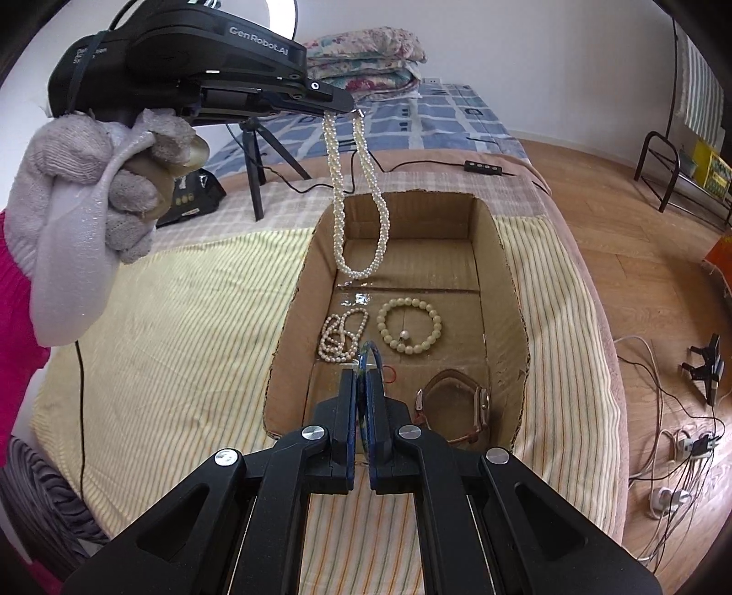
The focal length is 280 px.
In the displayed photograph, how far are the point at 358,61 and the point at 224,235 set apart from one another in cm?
87.8

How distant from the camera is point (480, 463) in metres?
0.065

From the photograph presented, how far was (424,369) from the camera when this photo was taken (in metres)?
0.227

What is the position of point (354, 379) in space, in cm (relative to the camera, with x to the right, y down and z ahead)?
(-0.2, 3.0, 11.1)

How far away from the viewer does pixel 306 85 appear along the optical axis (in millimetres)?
123

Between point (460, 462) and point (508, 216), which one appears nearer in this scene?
point (460, 462)

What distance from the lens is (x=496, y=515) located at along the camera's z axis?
48mm

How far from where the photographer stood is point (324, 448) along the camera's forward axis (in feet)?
0.245

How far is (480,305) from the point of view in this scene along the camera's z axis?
258 millimetres

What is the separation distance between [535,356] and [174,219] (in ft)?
2.193

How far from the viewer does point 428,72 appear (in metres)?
1.073

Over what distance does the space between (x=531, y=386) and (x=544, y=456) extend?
6.3cm

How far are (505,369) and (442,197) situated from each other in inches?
7.49

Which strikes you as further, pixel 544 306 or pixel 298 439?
pixel 544 306

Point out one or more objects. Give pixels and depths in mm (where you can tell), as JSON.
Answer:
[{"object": "small pearl strand", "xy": [341, 337]}, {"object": "black pouch", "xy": [193, 193], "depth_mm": 458}, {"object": "twisted pearl necklace", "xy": [359, 202]}, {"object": "cream bead bracelet", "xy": [409, 325]}, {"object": "thin blue-green bangle", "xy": [368, 349]}, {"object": "brown watch", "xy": [462, 405], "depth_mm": 202}]

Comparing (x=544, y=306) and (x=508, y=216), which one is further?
(x=508, y=216)

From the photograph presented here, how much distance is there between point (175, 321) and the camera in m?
0.322

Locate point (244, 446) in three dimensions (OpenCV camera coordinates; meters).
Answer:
(-0.105, 0.128, 0.215)
